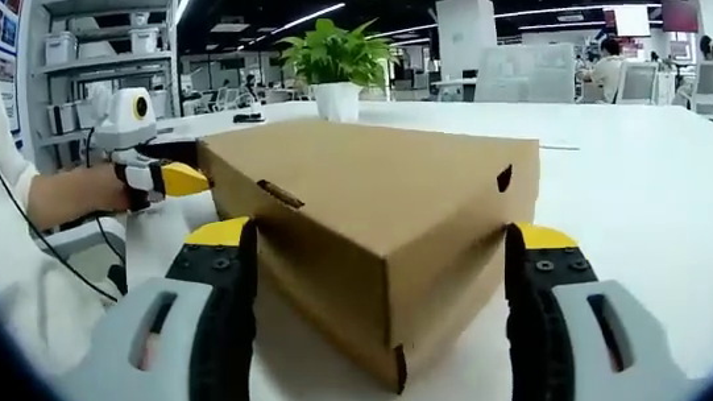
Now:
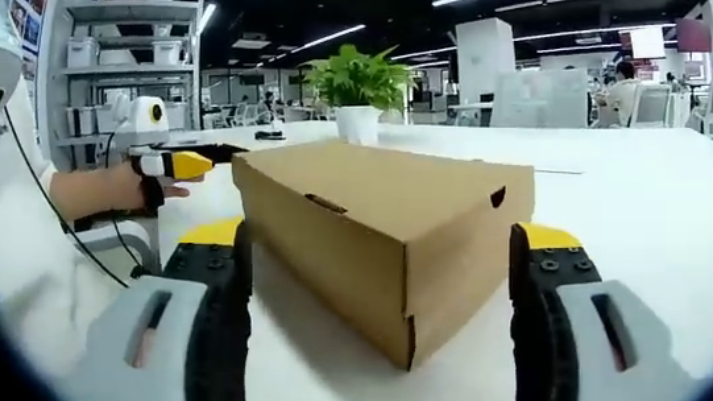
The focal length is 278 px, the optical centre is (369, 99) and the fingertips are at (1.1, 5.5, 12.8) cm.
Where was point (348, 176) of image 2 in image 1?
[326, 157]
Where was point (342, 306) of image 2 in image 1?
[321, 321]
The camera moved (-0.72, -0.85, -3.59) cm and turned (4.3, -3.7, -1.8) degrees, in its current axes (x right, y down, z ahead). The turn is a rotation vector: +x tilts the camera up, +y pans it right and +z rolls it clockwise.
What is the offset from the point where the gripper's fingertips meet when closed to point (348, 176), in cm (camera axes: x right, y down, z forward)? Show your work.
In image 1: (326, 157)
Lens distortion: small
Without the rotation = (326, 157) rotated by (-4.3, 3.7, 1.8) degrees = (341, 177)
Shift in x = 341 − 348 = -7 px, too small to triangulate
Depth by eye ≈ 21.2 cm
Right of the camera ≈ -1.7 cm
Down from the camera ≈ 6.0 cm
Offset = (right, down, depth) − fingertips = (-1.7, 6.0, 21.2) − (1.1, 5.5, 12.8) = (-2.8, 0.5, 8.4) cm
If I closed now, would that point be between the fingertips? no
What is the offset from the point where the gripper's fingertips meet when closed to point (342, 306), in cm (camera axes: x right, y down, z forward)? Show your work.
In image 1: (321, 321)
Lens distortion: noticeable, but triangulation still works here
Without the rotation = (321, 321) rotated by (-4.3, 3.7, 1.8) degrees = (329, 353)
Shift in y = 353 − 306 = 47 px
Pixels from centre = 353 − 99 = 254 px
Depth = (focal length × move down − pixels from centre × move ahead) ÷ shift = (278 × (-0.85) − 254 × (-3.59)) ÷ 47 = (-236.3 − (-911.86)) ÷ 47 = 675.56 ÷ 47 = 14.4 cm
Right of the camera ≈ -1.8 cm
Down from the camera ≈ 13.6 cm
Offset = (right, down, depth) − fingertips = (-1.8, 13.6, 14.4) − (1.1, 5.5, 12.8) = (-2.9, 8.1, 1.6) cm
If I closed now, would that point be between the fingertips? no
